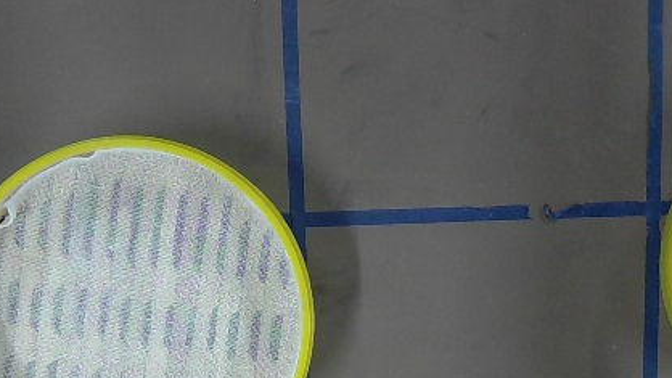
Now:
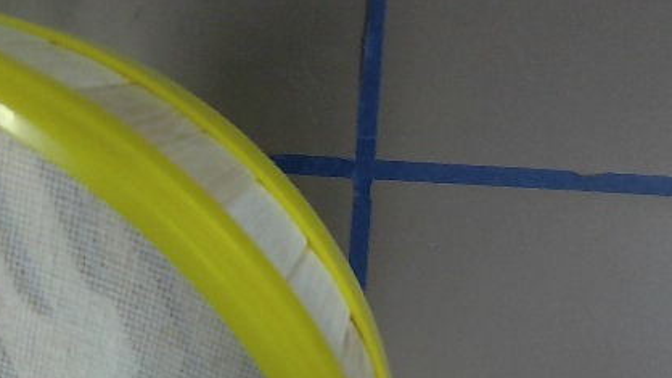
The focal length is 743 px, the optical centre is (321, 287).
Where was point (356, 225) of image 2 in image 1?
[650, 252]
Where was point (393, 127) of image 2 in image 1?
out of view
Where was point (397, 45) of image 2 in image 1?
out of view
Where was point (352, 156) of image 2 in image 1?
[645, 200]
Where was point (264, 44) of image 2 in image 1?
[576, 124]
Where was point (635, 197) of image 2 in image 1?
out of view
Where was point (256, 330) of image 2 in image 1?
out of view
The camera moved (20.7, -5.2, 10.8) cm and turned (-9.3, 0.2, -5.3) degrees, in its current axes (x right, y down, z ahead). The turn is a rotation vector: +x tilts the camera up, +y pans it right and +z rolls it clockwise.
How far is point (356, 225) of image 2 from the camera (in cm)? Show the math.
Match in image 1: (650, 252)
Lens distortion: small
With the camera's turn undone = (650, 252) rotated by (9.3, -0.2, 5.3) degrees = (660, 161)
Disparity in x = 660 - 356 = 304 px
Pixels from centre = 660 - 321 = 339 px
Depth = (focal length * move right - pixels from centre * move ahead) / disparity = (743 * 20.7 - 339 * 10.8) / 304 = (15380.1 - 3661.2) / 304 = 11718.9 / 304 = 38.5 cm
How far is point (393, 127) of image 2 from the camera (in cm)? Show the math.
Match in image 1: out of view, so can't triangulate
Estimated depth: about 37.1 cm
